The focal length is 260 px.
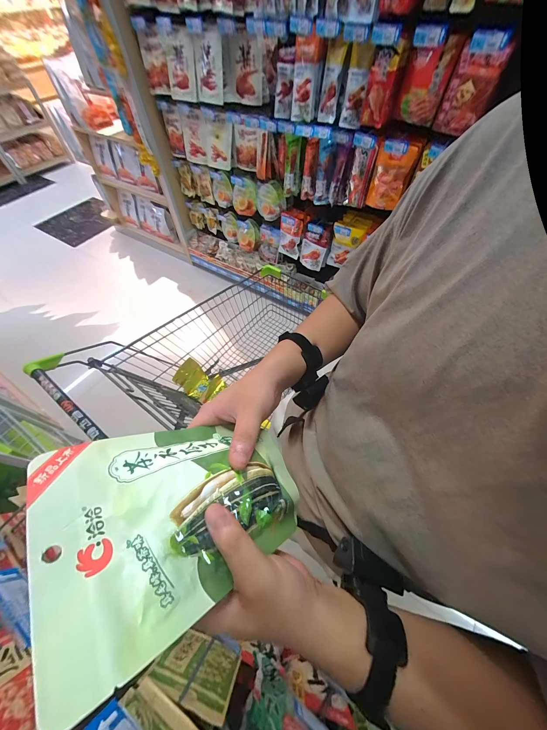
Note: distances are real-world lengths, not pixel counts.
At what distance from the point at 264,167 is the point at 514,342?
1.802 m

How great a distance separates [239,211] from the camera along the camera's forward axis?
1.823m

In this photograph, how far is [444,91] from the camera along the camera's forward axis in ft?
3.158

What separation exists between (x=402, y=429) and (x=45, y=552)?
0.961 ft

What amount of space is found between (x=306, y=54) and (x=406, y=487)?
1.535m

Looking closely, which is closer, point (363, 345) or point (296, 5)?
point (363, 345)

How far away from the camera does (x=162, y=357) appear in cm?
100.8

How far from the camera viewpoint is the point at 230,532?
198 mm

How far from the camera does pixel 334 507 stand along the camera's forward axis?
1.112ft

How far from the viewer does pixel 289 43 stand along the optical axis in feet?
3.353

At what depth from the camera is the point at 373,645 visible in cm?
21.2

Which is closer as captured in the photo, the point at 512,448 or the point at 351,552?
the point at 512,448

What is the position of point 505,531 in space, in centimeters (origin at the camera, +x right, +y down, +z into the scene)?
(15.9, 11.4, 17.5)

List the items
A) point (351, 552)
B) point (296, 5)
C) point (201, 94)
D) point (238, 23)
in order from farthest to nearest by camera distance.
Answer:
point (201, 94) > point (238, 23) > point (296, 5) > point (351, 552)

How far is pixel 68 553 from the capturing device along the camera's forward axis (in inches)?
6.33

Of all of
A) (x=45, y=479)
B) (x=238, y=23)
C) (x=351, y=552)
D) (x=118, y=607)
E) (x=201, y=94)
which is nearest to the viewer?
(x=118, y=607)

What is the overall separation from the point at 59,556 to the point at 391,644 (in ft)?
0.868

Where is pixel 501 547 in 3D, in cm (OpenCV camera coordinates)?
(16.0, 12.8, 18.0)

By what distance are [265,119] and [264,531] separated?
1745mm

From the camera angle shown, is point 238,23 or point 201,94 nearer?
point 238,23

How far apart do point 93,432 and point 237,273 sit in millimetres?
1921

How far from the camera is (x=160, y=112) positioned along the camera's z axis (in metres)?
1.679

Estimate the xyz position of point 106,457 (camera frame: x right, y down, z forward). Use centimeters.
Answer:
(-13.6, 7.5, 20.9)
